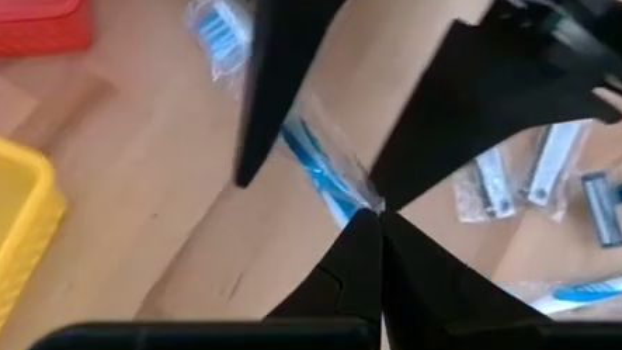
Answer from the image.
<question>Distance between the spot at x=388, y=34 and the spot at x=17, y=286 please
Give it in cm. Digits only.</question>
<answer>20.6</answer>
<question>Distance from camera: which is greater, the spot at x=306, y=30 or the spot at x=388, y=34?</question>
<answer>spot at x=388, y=34</answer>
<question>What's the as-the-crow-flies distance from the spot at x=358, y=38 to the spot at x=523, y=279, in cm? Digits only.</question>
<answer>15.3</answer>
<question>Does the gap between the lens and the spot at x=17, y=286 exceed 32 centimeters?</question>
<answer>no</answer>
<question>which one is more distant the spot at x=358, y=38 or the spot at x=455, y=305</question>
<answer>spot at x=358, y=38</answer>
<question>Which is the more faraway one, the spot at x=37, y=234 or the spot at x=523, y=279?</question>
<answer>spot at x=523, y=279</answer>
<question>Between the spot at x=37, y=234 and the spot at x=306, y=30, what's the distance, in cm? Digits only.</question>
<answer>13.9</answer>
